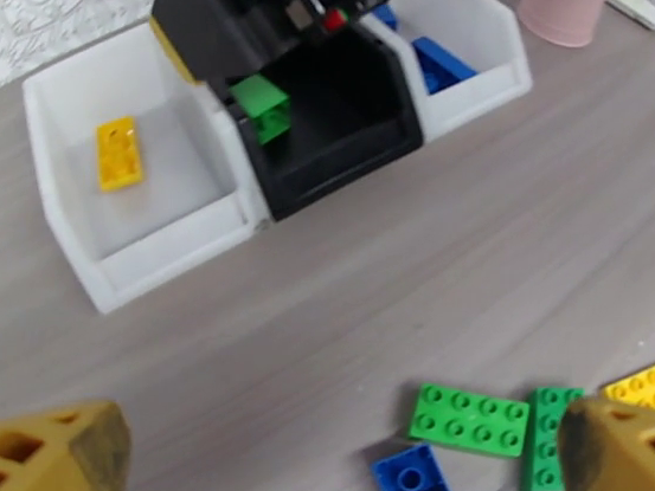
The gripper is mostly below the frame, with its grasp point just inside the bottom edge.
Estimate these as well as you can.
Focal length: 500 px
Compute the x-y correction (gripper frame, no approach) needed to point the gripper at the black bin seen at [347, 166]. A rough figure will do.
right: 1 cm and down: 4 cm
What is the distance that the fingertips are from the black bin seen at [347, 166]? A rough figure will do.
24 cm
